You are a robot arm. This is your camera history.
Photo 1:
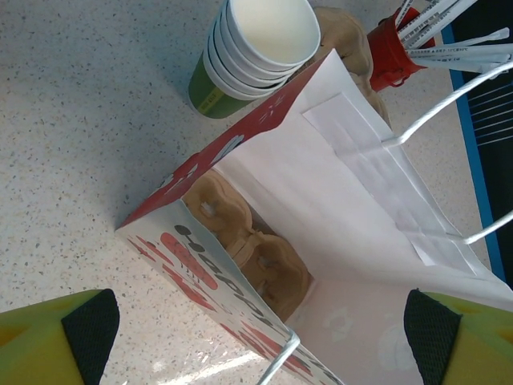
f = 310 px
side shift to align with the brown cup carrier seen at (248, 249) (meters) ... left 0.013
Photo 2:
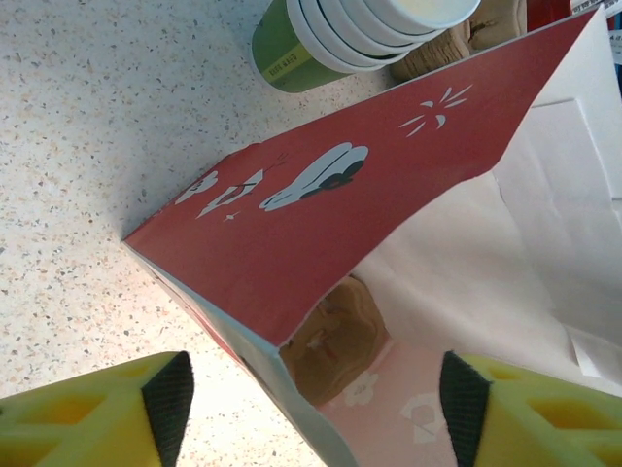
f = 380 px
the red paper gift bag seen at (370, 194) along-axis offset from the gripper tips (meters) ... 0.014
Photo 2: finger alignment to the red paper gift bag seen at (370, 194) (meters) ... right 0.012 / up 0.041
